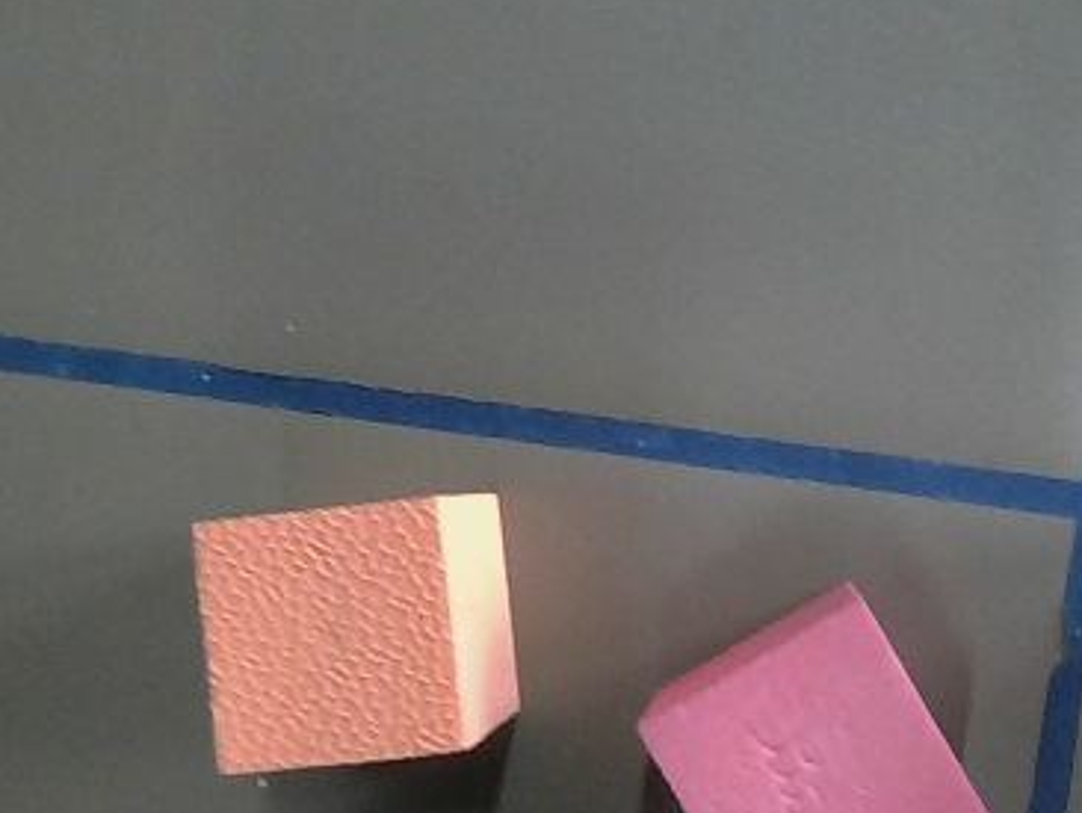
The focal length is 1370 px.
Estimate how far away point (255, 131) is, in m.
0.372
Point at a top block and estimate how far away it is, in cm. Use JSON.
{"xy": [356, 622], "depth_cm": 31.5}
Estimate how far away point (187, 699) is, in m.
0.382
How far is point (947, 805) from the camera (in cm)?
30.8
